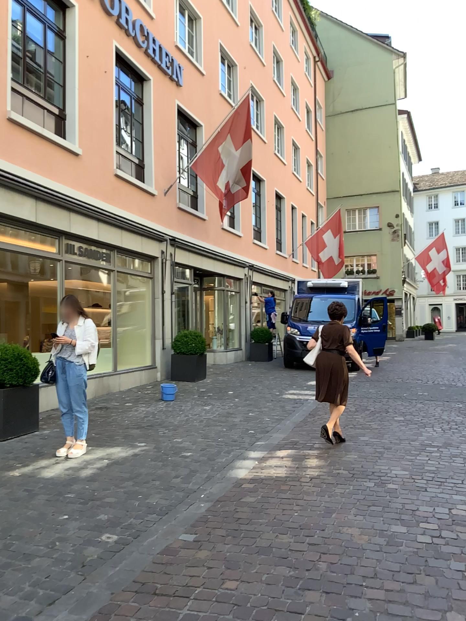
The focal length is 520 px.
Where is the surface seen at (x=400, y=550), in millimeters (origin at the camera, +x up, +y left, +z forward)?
(-1396, -960, 2984)

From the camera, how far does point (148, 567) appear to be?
9.47 feet

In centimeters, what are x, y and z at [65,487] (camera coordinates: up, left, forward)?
(-145, 137, 420)

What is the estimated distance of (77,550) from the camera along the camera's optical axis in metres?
3.10

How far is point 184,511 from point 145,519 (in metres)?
0.28

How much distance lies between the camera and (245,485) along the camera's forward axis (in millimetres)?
4211

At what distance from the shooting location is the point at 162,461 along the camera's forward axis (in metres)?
4.97

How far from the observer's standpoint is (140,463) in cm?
489

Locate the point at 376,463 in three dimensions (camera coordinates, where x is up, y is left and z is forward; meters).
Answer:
(-1.40, -1.29, 4.68)

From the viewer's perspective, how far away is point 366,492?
12.9 ft

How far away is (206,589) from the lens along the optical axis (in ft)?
8.59

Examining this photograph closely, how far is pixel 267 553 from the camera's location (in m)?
2.99

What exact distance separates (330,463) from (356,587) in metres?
2.13

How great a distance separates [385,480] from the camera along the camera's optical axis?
422 centimetres
